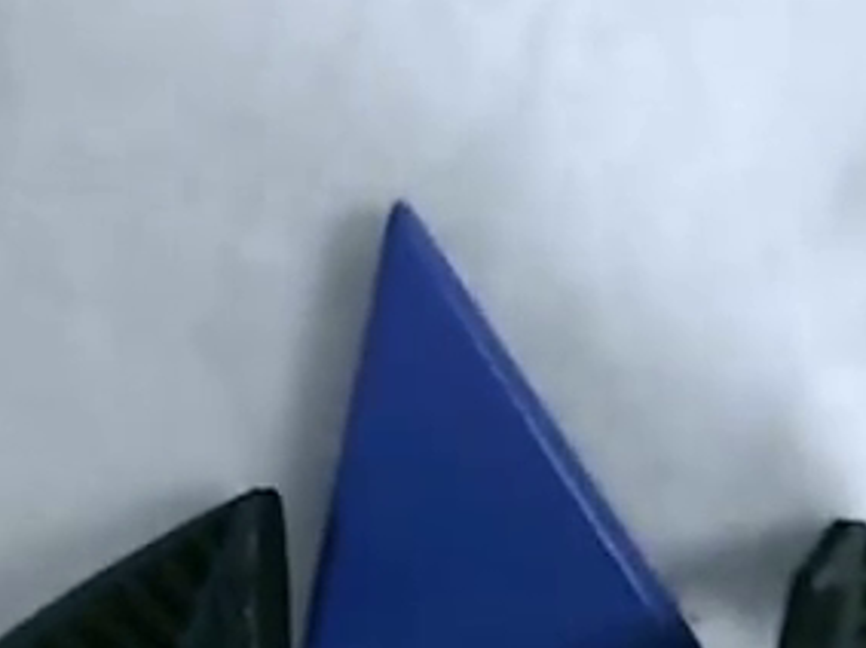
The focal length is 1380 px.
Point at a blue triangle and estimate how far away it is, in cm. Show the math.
Location: (494, 634)
Edges: (320, 569), (698, 645)
Size in pixels = √((698 − 320)² + (645 − 569)²) = 386 px
Actual size ≈ 3.5 cm
Distance = focal length × actual size ÷ size in pixels = 1380 × 3.5 ÷ 386 = 12.5 cm
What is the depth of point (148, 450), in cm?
13.5
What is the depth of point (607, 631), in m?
0.124
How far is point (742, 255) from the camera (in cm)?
12.5
